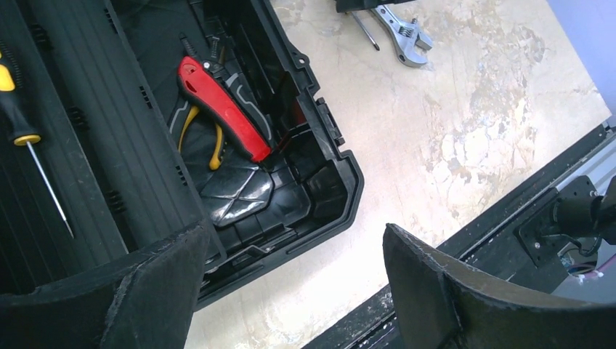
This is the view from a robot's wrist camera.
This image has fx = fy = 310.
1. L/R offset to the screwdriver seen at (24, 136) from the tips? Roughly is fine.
left by 0.19m
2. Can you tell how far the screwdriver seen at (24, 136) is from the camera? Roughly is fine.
approximately 0.21m
